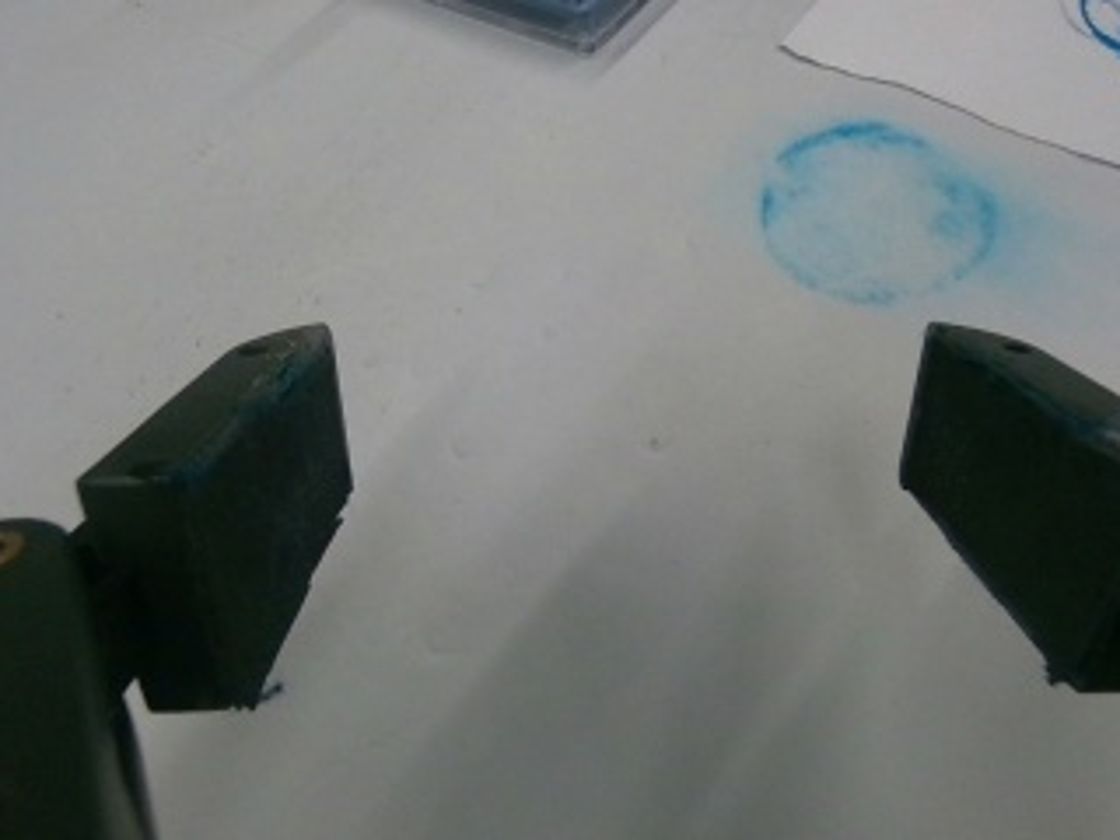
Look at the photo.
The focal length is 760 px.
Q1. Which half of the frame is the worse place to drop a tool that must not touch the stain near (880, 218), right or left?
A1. Right

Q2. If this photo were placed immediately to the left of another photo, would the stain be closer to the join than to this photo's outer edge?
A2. Yes

